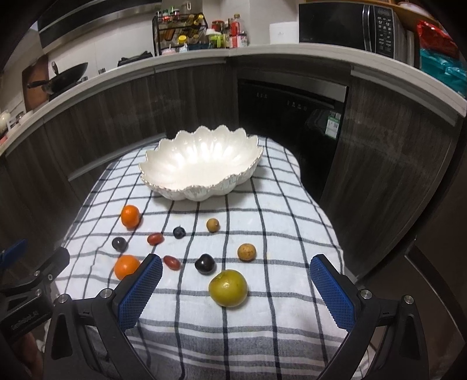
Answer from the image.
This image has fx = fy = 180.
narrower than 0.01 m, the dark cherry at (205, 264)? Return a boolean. False
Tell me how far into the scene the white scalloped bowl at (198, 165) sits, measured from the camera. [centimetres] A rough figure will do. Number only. 46
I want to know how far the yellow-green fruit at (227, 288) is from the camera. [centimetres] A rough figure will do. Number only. 19
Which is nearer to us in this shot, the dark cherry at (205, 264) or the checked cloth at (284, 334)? checked cloth
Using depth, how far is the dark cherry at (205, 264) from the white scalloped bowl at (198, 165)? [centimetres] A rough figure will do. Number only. 29
